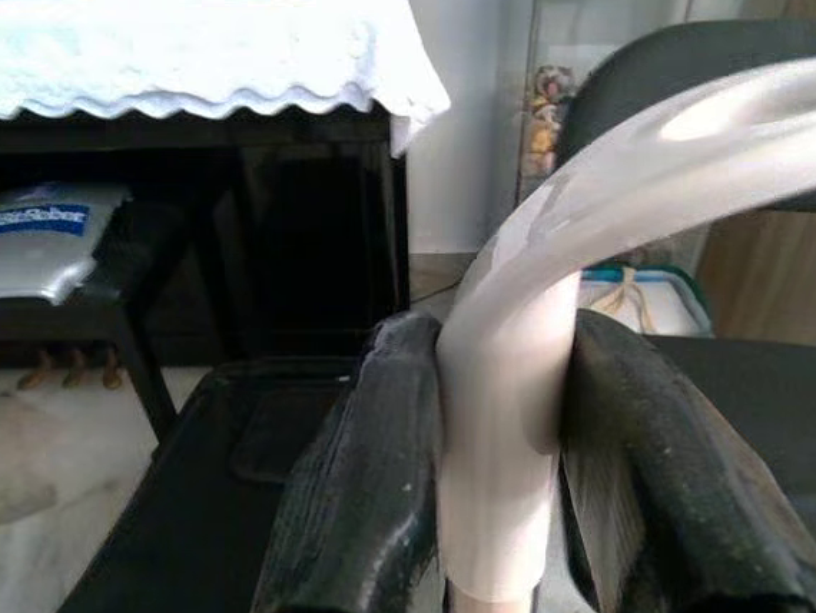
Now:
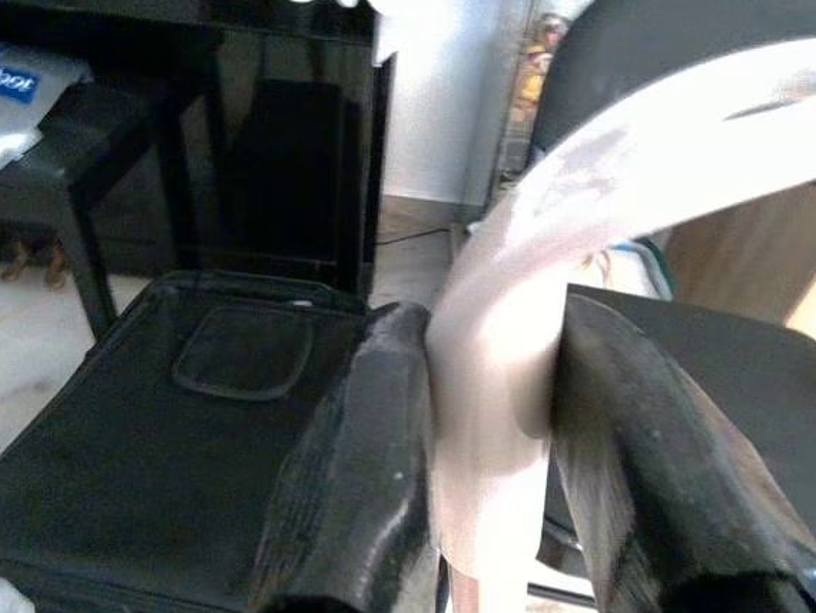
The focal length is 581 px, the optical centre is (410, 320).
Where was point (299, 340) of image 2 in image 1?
hidden
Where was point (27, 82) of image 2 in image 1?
[78, 215]
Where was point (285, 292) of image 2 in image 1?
[331, 370]
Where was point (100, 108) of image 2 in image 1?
[143, 224]
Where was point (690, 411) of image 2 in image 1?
on the gripper
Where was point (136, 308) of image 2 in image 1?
[193, 404]
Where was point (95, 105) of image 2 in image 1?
[138, 223]
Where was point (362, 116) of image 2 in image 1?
[384, 196]
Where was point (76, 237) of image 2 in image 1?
[133, 347]
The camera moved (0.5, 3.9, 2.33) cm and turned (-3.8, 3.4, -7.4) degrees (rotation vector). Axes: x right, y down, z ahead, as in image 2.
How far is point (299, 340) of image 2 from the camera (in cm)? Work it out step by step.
Match in image 1: hidden, so can't triangulate
Depth by eye ≈ 81.0 cm
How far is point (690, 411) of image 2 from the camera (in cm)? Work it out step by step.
Match in image 1: it moves with the camera, so can't triangulate
Depth by eye ≈ 6.3 cm
